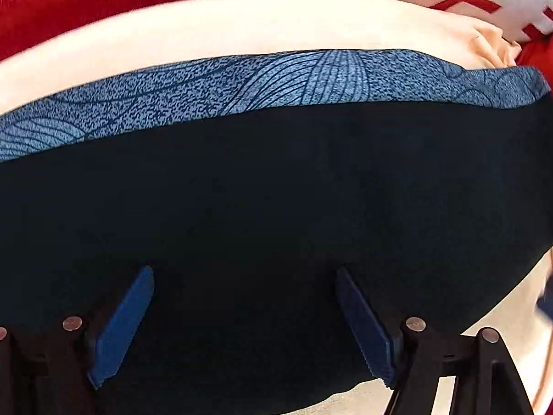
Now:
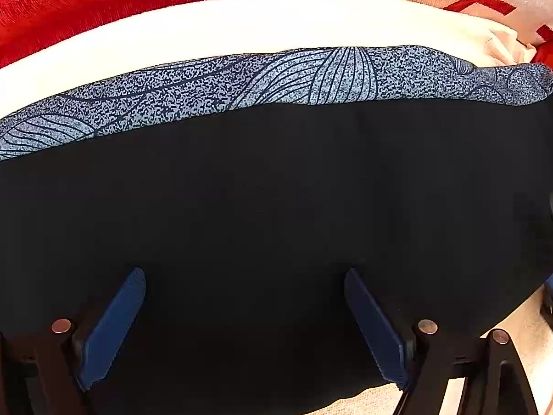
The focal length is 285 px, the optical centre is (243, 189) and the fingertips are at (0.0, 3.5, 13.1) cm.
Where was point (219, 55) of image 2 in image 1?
[210, 57]
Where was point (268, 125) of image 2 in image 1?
[261, 129]
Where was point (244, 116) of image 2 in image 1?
[237, 120]
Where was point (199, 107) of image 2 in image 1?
[191, 112]
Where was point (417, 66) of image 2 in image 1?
[407, 70]
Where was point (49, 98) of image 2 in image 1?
[38, 100]
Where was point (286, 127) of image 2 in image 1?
[279, 130]
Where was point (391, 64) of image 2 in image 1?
[382, 67]
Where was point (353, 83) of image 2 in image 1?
[346, 85]
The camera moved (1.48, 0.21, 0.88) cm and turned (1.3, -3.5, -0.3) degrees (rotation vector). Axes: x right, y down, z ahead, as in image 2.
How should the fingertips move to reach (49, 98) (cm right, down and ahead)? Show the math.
Same point in image 1: (38, 100)
Lens distortion: too large to triangulate
Depth by eye: about 13.8 cm
Right of the camera: about -11.8 cm
Down from the camera: about -5.6 cm
From the fingertips = (right, down, depth) - fingertips = (-11.8, -5.6, 13.8) - (0.0, 3.5, 13.1) = (-11.8, -9.1, 0.7) cm
Between the fingers? no
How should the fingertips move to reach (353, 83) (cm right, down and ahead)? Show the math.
Same point in image 1: (346, 85)
Lens distortion: too large to triangulate
Depth by eye: about 14.2 cm
Right of the camera: about 6.1 cm
Down from the camera: about -5.9 cm
From the fingertips = (right, down, depth) - fingertips = (6.1, -5.9, 14.2) - (0.0, 3.5, 13.1) = (6.1, -9.4, 1.1) cm
Between the fingers? no
